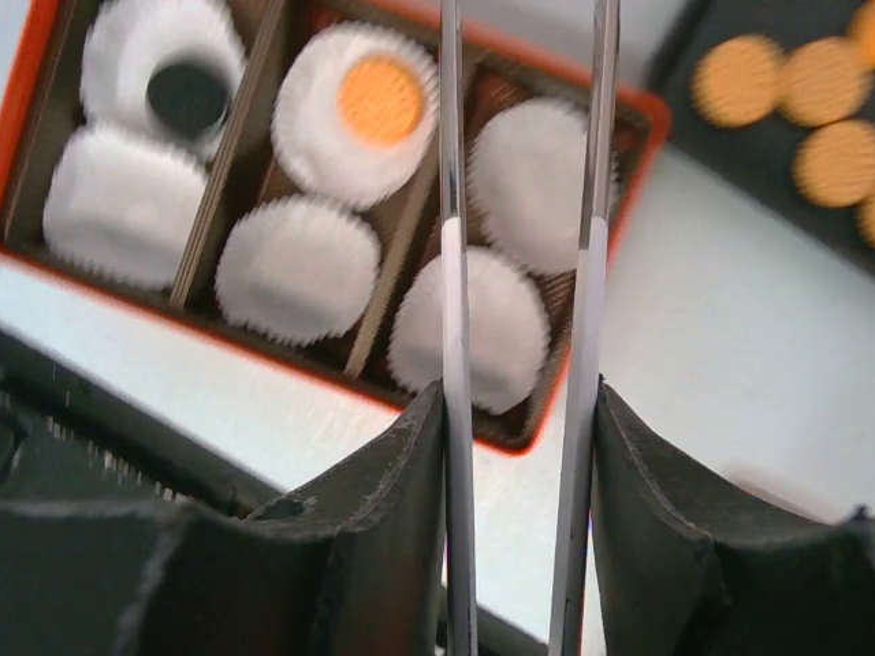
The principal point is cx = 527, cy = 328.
Give the dark round cookie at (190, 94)'s coordinates in the camera frame, in millimetres, with axes x forward, y right, z down.

(339, -195, -135)

